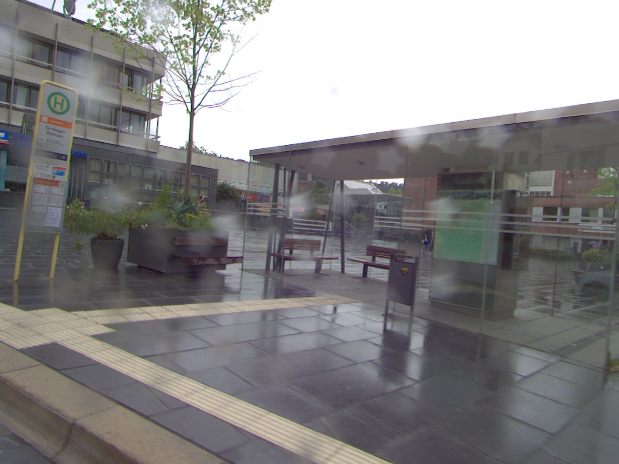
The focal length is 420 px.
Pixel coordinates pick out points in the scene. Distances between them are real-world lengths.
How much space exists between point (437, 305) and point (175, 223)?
534 centimetres

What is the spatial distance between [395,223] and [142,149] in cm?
3318

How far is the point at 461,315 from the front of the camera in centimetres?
713

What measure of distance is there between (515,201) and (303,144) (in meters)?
4.22

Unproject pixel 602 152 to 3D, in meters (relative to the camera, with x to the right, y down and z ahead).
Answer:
(4.19, -1.10, 5.90)

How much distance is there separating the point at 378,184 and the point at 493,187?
4.60 metres

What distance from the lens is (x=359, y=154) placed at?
795 cm

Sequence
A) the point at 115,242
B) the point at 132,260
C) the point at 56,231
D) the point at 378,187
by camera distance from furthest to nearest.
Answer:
the point at 378,187 → the point at 132,260 → the point at 115,242 → the point at 56,231

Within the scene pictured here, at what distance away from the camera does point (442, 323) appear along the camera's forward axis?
6253 mm

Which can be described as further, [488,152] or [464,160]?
[464,160]

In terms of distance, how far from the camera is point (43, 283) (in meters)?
6.74

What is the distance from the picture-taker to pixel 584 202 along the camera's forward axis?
4583cm

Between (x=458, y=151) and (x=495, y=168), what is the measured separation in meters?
0.74

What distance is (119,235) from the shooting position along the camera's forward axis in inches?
348

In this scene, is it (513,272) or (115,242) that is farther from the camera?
(115,242)

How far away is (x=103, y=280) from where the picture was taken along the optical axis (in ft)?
27.7

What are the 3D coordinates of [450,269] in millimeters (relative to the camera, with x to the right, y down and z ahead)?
(2512, 635, 7406)

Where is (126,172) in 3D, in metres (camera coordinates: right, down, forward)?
(-14.34, -4.51, 33.89)

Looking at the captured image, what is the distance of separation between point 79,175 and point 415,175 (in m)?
30.7

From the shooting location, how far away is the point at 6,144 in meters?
28.5

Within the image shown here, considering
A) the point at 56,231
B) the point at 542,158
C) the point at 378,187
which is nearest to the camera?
the point at 542,158

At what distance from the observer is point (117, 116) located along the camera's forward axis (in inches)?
1488

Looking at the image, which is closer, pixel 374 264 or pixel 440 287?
pixel 440 287
